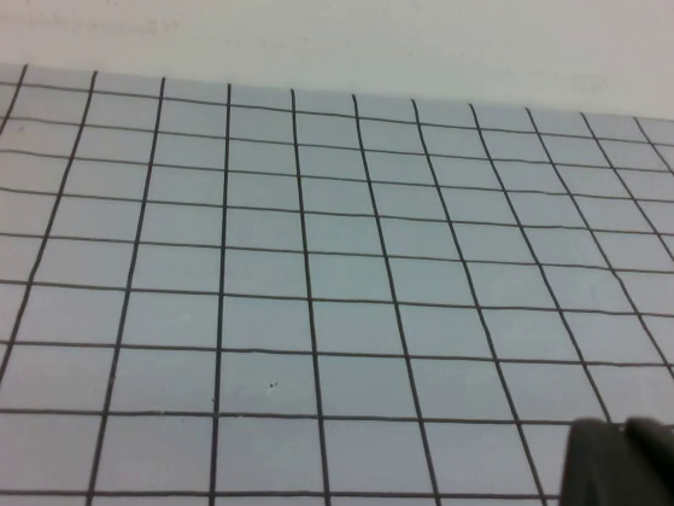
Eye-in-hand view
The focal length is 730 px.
Q1. What is the depth value of the surface at column 193, row 121 (mm)?
A1. 523

Q2. The surface at column 34, row 262 or the surface at column 112, row 50, farther from camera?
A2. surface at column 112, row 50

Q3. What's the distance to the surface at column 65, row 434 from the camera position (mm)?
A3. 316

Q4. How far off is the surface at column 376, row 192 from whoever took this picture (mm)?
A4. 499

